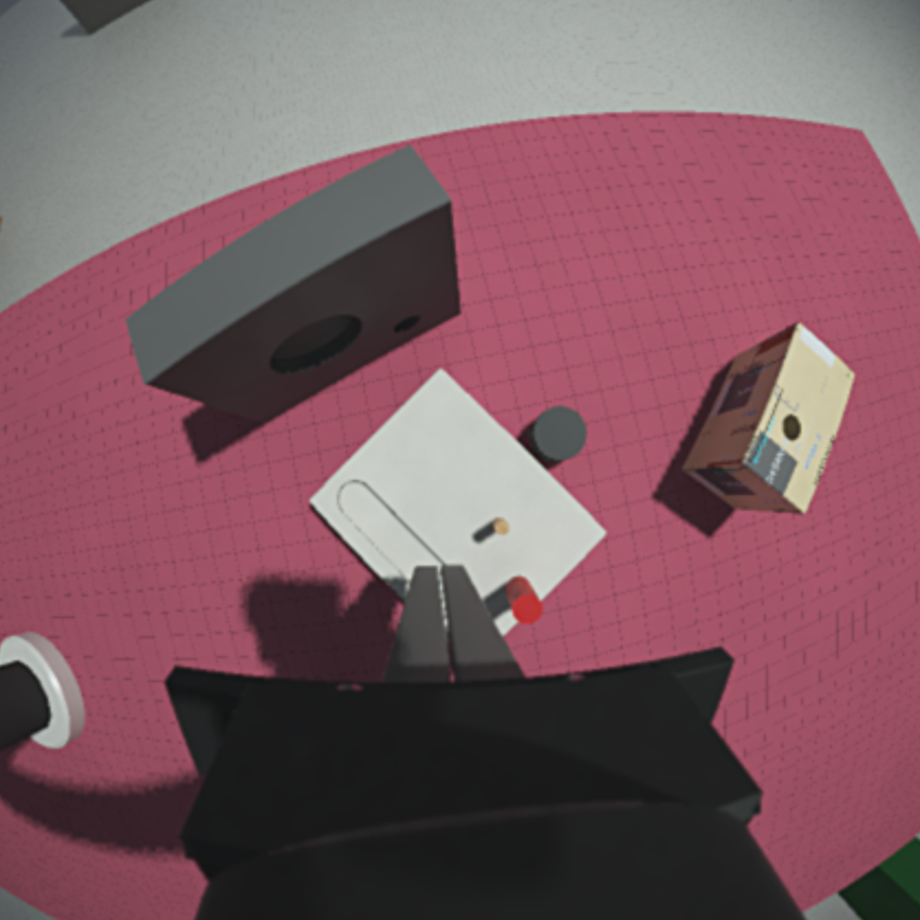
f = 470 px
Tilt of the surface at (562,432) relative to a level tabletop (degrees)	0 degrees
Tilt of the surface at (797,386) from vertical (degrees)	90 degrees
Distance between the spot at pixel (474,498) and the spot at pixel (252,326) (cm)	12cm
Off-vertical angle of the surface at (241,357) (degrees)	0 degrees
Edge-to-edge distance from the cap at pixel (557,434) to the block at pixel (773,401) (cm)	6cm
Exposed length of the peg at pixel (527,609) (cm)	4cm
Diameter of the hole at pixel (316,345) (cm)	4cm
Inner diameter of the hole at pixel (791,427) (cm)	1cm
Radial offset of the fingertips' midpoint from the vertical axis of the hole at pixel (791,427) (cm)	15cm
